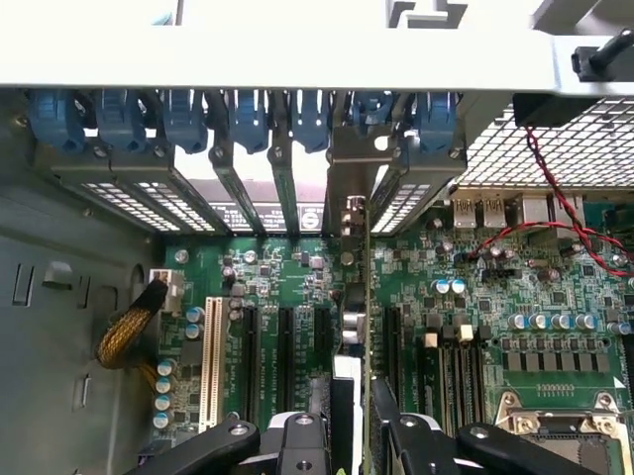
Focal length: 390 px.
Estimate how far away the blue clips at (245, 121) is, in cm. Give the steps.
Physical span ≈ 1.1 cm
Endpoints: (230, 123), (267, 120)
Span in pixels = sqrt((267 - 230)^2 + (123 - 120)^2) = 37 px
Depth = focal length * physical span / span in pixels = 390 * 1.1 / 37 = 11.6 cm
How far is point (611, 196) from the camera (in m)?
0.22
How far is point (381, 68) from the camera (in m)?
0.10
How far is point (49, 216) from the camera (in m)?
0.14
